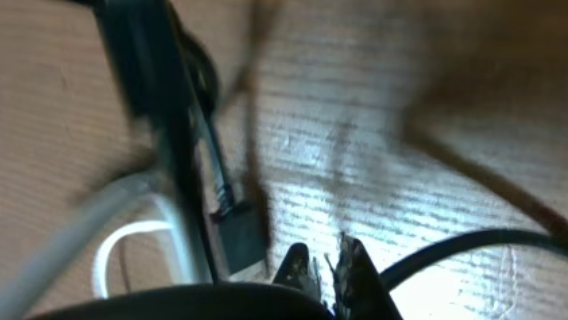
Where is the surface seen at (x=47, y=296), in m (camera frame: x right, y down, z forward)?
(-0.113, 0.065, 0.222)

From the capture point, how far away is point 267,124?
0.137 metres

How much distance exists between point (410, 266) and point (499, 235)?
0.092 feet

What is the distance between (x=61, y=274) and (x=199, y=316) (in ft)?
0.565

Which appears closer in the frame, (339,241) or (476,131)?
(476,131)

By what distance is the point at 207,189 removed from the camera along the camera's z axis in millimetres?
152

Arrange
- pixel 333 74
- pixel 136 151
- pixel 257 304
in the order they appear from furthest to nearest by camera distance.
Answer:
1. pixel 136 151
2. pixel 333 74
3. pixel 257 304

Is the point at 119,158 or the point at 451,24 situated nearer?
the point at 451,24

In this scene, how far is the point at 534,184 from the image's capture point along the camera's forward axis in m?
0.110

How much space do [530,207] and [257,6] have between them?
0.094m

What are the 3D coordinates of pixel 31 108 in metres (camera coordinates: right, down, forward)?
(-0.100, -0.021, 0.180)

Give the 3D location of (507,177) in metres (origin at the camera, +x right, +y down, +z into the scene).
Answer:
(0.059, 0.005, 0.112)

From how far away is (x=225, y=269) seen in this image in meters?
0.153

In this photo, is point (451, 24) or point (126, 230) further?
point (126, 230)

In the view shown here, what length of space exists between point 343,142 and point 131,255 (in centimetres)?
10.8

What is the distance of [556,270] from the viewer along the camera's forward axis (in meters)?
0.115

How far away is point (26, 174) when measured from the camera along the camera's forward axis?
0.644 feet

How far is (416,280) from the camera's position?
0.134 meters

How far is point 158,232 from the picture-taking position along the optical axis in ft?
0.577

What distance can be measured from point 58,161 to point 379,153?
13.3 cm

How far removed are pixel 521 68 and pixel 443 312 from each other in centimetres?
7.7

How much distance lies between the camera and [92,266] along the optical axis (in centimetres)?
20.0

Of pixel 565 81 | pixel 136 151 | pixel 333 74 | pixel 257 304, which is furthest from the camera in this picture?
pixel 136 151
